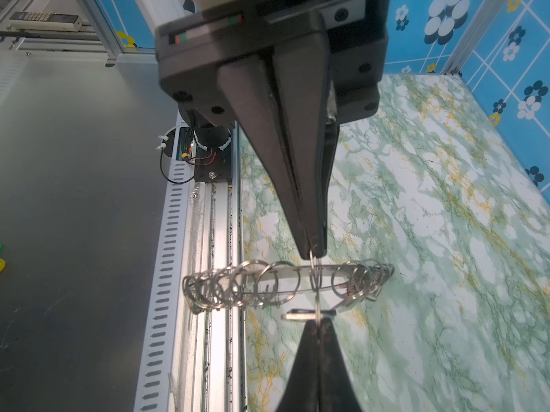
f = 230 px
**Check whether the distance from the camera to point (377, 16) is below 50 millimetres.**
nope

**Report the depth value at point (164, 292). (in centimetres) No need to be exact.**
39

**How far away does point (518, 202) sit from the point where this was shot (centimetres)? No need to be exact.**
45

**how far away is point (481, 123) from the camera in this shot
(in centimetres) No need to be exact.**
56

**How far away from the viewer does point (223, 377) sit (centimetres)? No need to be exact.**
34

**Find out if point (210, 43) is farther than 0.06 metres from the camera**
yep

